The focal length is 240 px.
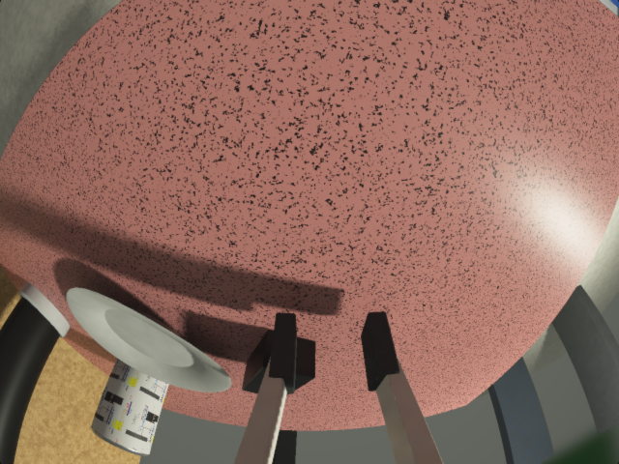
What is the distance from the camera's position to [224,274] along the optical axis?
103 millimetres

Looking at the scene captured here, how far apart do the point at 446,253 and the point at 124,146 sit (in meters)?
0.138

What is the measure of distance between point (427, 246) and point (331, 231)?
4.1 cm

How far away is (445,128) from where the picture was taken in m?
0.063

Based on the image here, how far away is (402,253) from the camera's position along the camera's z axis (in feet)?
0.305

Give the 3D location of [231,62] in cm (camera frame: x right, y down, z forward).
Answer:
(-2.2, -4.9, 5.5)

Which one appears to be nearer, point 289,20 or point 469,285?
point 289,20

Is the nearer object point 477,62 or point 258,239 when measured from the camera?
point 477,62

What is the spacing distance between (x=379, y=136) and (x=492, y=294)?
0.387 ft

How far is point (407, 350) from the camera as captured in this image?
14.4 centimetres

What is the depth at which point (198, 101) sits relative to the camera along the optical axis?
6.1 cm

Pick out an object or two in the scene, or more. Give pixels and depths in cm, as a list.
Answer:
- block (263,359): 11.1 cm
- can (130,409): 15.0 cm
- plate (146,343): 15.4 cm

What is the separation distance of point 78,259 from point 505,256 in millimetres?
253

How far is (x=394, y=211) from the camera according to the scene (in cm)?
8.2

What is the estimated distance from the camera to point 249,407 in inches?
10.17

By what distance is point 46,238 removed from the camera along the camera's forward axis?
98mm

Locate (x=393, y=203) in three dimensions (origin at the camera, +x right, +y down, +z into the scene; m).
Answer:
(0.029, -0.010, 0.080)

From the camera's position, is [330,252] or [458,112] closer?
[458,112]
